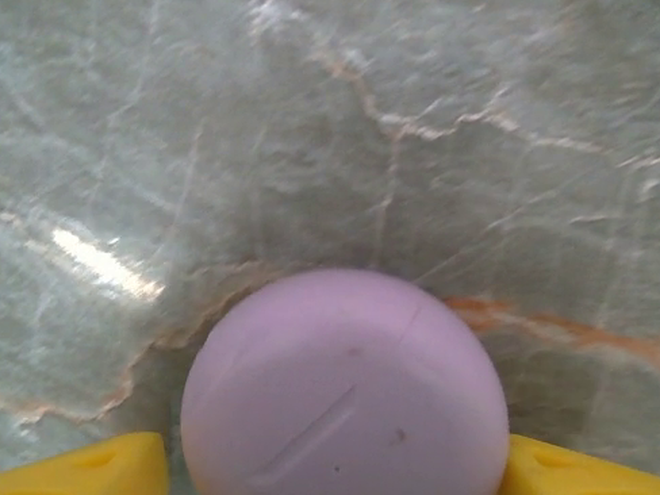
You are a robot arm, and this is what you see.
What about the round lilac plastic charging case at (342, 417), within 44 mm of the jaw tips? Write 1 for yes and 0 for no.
1
